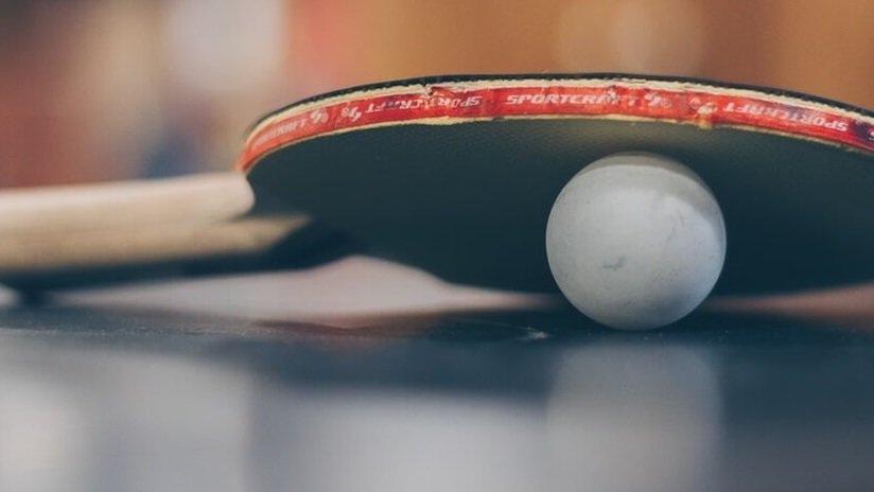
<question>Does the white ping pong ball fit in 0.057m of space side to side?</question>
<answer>yes</answer>
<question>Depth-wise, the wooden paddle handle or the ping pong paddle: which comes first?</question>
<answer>the ping pong paddle</answer>
